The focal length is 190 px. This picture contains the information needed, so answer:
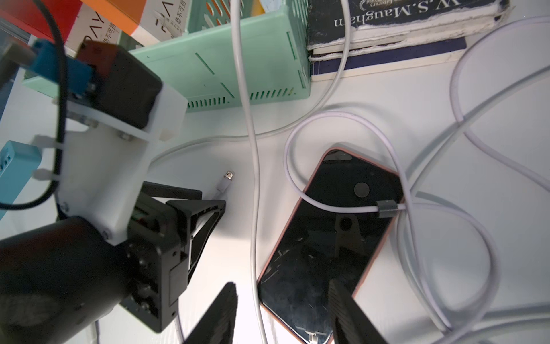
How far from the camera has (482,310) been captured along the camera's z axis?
13.0 centimetres

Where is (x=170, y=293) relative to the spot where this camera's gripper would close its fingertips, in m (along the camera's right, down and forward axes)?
(-0.068, 0.017, 0.026)

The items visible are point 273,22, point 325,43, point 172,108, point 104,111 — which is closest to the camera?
point 104,111

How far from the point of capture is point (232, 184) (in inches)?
8.52

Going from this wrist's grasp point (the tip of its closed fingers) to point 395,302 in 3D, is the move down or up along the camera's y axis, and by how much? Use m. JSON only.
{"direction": "down", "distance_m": 0.038}

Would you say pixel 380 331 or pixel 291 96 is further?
pixel 291 96

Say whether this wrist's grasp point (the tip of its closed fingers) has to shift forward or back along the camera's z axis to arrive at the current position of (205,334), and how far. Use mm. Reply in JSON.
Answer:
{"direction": "back", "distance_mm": 32}

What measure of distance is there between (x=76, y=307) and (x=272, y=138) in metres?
0.18

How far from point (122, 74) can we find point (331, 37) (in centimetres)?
16.8

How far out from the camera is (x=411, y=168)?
164 mm

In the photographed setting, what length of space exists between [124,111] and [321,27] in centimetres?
17.9

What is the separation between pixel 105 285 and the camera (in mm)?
95

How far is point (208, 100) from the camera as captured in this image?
227mm

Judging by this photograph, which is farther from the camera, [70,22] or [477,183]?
[70,22]

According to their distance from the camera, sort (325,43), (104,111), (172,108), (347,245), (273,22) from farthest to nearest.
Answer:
(325,43) > (347,245) > (273,22) > (172,108) > (104,111)

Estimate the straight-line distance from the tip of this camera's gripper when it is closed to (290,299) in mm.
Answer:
81

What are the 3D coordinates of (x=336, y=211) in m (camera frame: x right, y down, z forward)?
(0.049, 0.026, 0.163)

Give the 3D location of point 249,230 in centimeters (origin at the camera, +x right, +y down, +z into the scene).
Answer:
(-2.9, 5.0, 19.8)

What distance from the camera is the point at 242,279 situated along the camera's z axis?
190 mm

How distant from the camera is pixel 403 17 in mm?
162

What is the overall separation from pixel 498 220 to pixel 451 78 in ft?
0.37

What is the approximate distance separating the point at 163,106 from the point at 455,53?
229 millimetres

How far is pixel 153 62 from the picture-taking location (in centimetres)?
17.6

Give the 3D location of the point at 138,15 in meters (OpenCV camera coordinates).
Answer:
(-0.106, -0.116, 0.147)

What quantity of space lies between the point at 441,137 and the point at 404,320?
140 millimetres

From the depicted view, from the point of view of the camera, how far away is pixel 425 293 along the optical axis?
142mm

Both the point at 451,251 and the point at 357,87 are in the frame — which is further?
the point at 357,87
